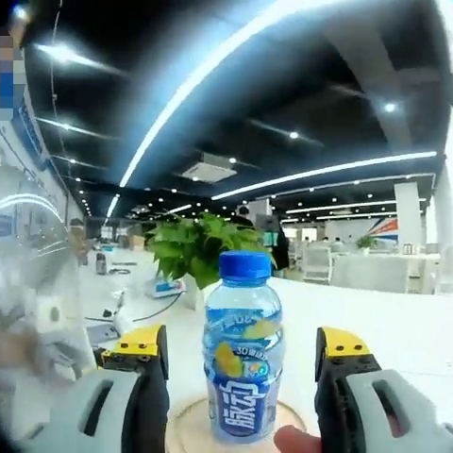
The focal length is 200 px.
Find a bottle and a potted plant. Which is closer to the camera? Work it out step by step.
Bottle: pixel (243, 364), depth ~ 11.9 cm
Potted plant: pixel (201, 248), depth ~ 53.6 cm
Comparison: 11.9 < 53.6
Answer: bottle
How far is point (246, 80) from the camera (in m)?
1.927
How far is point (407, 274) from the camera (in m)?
0.708
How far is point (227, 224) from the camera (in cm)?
58.2
